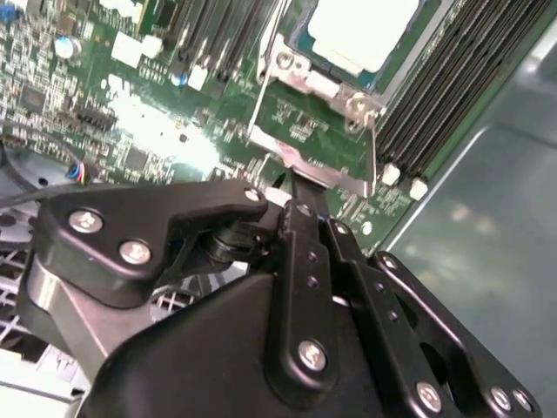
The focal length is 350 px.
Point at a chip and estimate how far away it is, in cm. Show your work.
Location: (31, 99)
Endpoints: (27, 111), (36, 89)
Size in the image = sqrt((36 - 27)**2 + (111 - 89)**2) = 24 px
Real size ~ 1.2 cm
Distance = focal length * real size / size in the image = 350 * 1.2 / 24 = 17.5 cm
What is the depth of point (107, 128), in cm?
18.8
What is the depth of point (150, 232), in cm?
7.6
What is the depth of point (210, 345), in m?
0.062
